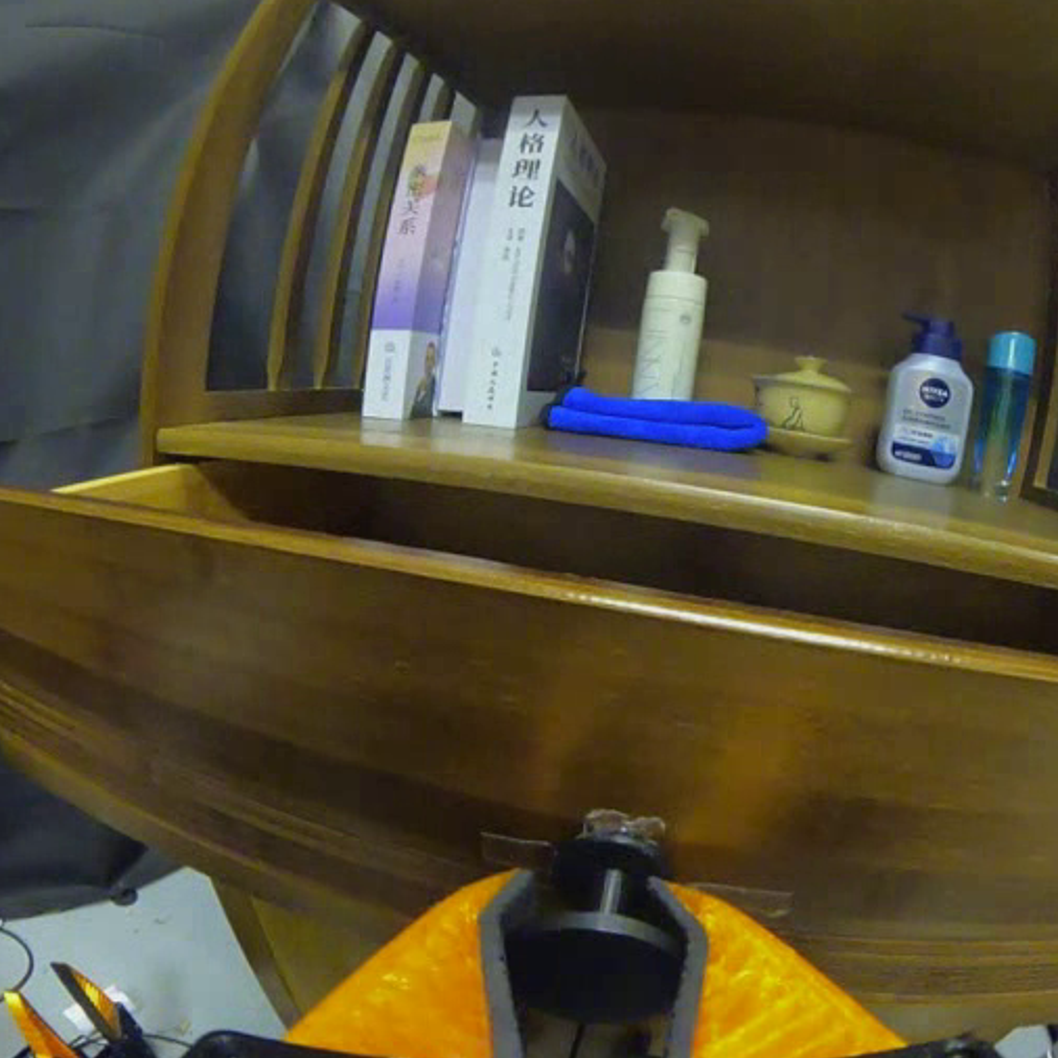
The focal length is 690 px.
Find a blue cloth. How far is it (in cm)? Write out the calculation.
Location: (701, 425)
Edge pixels: (549, 407), (765, 432)
Size in the image = √((765 - 549)² + (432 - 407)²) = 217 px
Actual size ≈ 13.3 cm
Depth = focal length · actual size / size in the image = 690 · 13.3 / 217 = 42.3 cm
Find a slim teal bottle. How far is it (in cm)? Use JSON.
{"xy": [1006, 356], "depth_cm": 39.8}
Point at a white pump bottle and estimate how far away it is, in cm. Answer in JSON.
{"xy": [672, 310], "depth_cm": 42.5}
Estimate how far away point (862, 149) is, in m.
0.435
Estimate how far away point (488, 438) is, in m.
0.313
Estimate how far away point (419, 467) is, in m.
0.245
